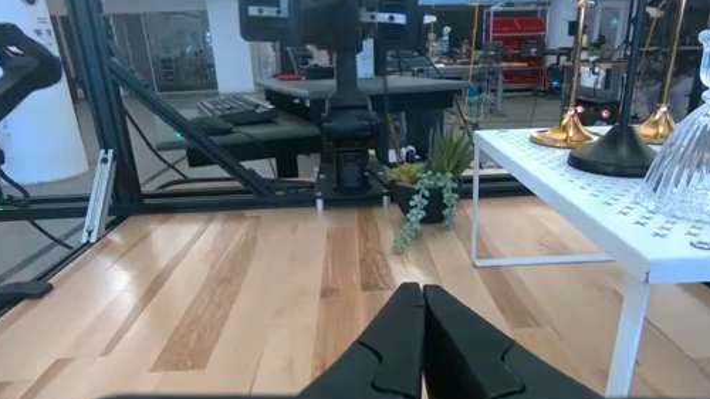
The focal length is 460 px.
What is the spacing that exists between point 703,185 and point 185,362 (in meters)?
0.384

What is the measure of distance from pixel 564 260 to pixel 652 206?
293 mm

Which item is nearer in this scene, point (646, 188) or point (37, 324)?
point (646, 188)

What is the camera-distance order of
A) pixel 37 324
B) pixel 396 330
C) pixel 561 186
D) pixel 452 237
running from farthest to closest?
pixel 452 237, pixel 37 324, pixel 561 186, pixel 396 330

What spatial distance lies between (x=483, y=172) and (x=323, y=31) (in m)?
0.446

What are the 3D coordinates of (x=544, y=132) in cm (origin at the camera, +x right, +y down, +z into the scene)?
(17.4, -6.1, 41.8)

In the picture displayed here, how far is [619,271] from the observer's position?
488 millimetres

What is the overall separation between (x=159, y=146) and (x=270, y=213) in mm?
253

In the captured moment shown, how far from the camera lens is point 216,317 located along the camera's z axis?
447mm

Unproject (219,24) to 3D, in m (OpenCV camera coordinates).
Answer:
(-1.028, -1.327, 3.651)

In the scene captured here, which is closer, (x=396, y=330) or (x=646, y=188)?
(x=396, y=330)

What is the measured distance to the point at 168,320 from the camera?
1.464 ft

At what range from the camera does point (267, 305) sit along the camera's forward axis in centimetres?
46.2

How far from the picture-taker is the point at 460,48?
13.238 ft

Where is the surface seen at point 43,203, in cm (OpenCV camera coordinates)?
(-49.3, 0.8, 75.7)

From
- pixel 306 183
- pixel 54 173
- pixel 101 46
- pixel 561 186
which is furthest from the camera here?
pixel 54 173

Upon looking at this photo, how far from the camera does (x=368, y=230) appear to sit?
25.21 inches

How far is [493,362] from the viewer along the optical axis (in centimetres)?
6.5

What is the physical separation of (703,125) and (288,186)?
2.027 ft

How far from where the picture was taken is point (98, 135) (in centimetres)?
70.6

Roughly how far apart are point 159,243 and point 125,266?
0.069 metres

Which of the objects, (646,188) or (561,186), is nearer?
(646,188)

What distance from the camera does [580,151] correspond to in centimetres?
33.3
